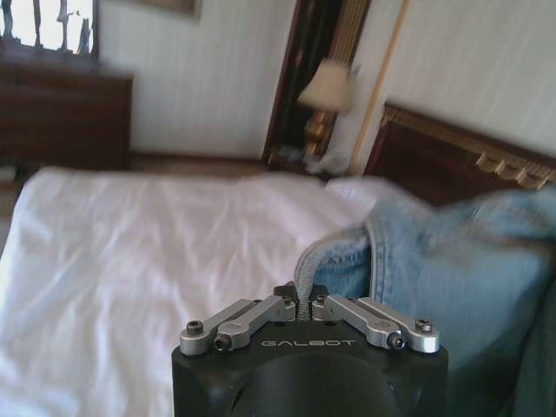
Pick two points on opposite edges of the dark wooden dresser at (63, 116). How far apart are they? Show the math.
Real span ~ 82.1 cm
Opposite edges: (61, 165), (66, 62)
Span in the image = sqrt((66 - 61)**2 + (165 - 62)**2) = 103 px
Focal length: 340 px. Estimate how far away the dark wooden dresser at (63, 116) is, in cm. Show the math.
Depth = focal length * real span / span in the image = 340 * 82.1 / 103 = 271.0 cm
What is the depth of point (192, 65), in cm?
346.7
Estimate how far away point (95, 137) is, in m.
2.882
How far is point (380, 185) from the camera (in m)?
2.306
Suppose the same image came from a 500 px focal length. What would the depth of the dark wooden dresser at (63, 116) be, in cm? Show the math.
Depth = focal length * real span / span in the image = 500 * 82.1 / 103 = 398.5 cm
